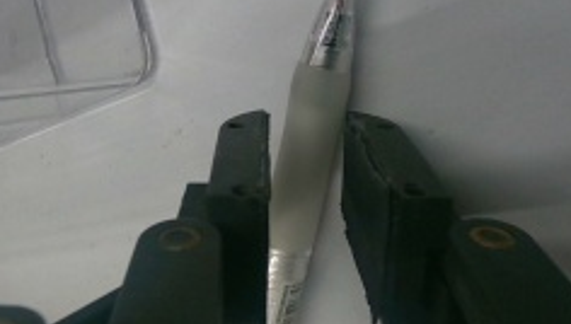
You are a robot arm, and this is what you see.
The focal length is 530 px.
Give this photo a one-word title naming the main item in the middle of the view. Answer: Pen
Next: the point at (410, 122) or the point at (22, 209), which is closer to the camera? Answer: The point at (410, 122).
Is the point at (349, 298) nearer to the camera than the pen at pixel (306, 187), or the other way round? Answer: The pen at pixel (306, 187).
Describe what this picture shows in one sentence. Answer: Two dark gripper fingers are on either side of a pen with a pale grip on a whitish surface, with part of a clear plastic container in the upper left corner.
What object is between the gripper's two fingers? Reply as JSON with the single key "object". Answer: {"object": "pen"}
